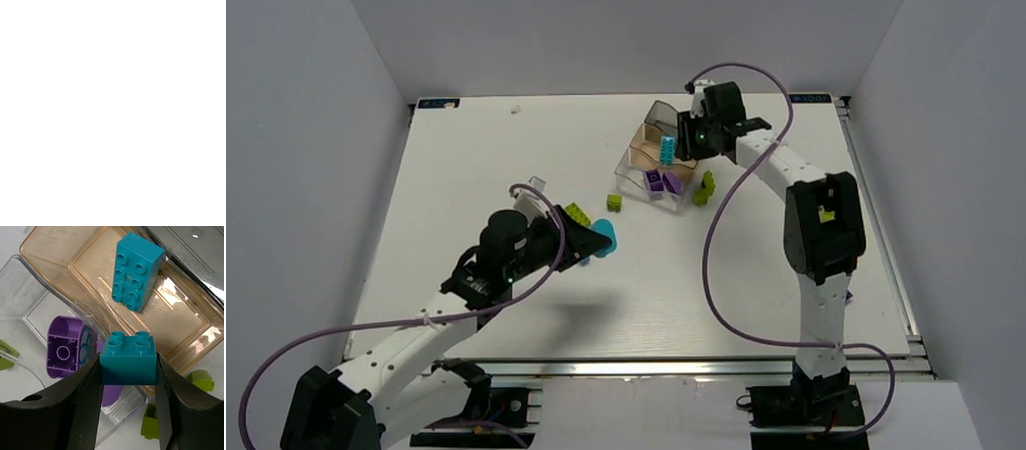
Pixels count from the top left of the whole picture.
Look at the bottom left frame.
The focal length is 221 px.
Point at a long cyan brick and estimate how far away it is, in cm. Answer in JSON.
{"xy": [136, 272], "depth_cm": 16.8}
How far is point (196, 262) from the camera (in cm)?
21.2
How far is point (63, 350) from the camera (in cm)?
20.1
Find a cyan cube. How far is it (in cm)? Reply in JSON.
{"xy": [128, 353], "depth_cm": 13.1}
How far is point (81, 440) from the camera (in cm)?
8.7
